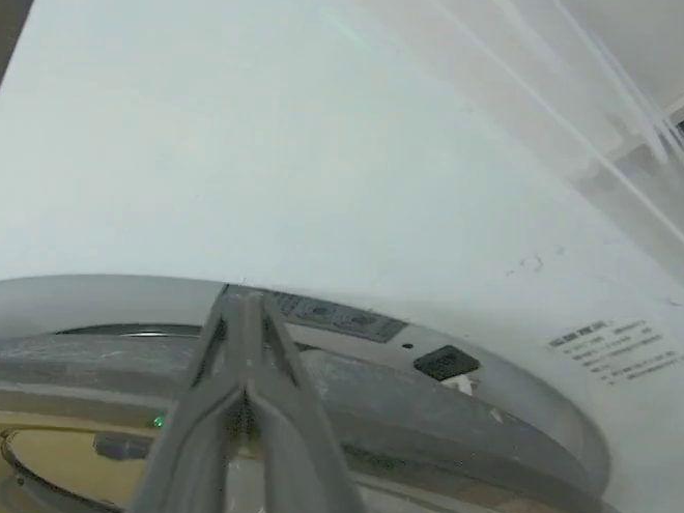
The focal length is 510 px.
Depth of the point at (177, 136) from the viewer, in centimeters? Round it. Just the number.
14
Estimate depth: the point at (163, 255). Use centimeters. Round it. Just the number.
17
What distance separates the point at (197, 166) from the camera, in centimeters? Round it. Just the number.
15
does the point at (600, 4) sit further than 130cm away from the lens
no
